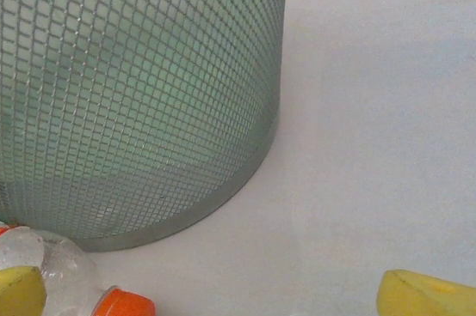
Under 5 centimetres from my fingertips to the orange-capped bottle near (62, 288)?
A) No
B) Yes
A)
